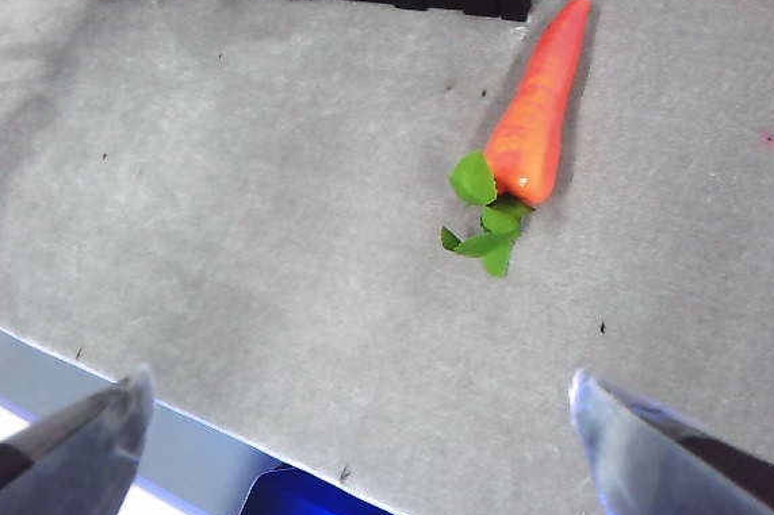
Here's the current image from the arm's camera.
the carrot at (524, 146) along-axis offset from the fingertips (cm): 21.7
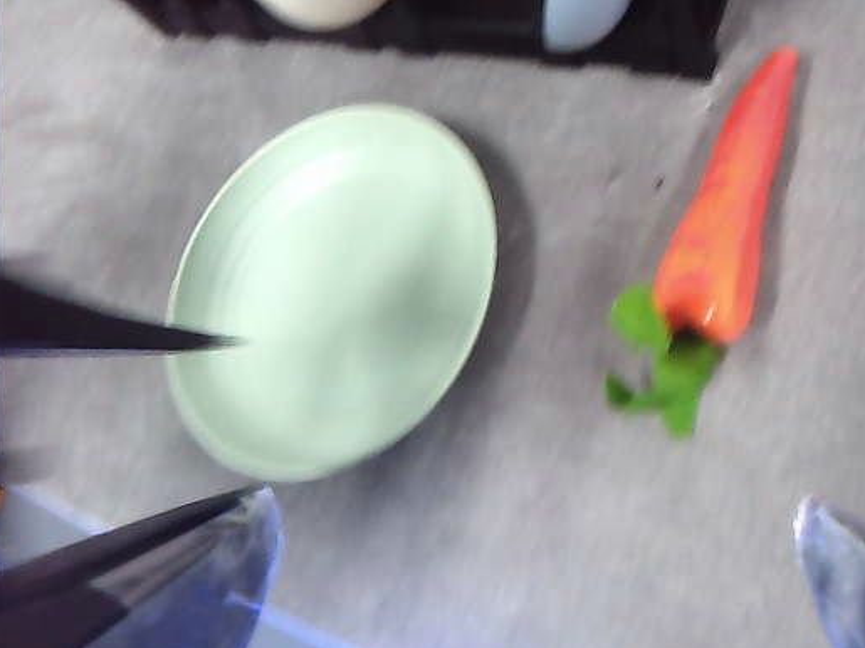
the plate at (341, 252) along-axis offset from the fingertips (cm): 31.1
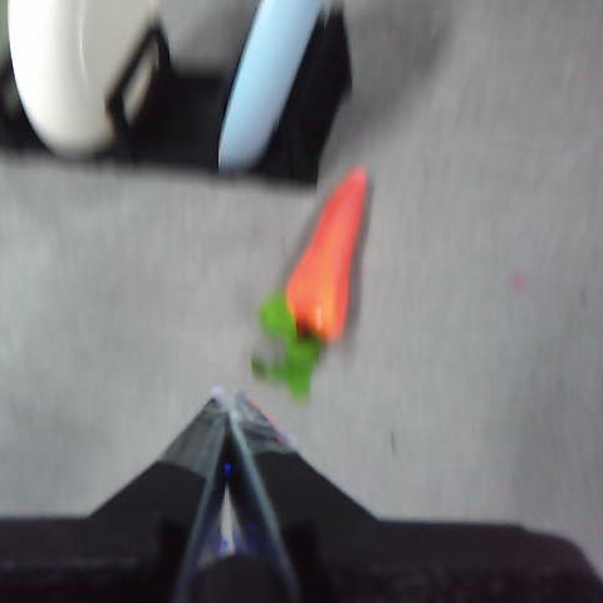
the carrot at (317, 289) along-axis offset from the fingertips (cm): 22.6
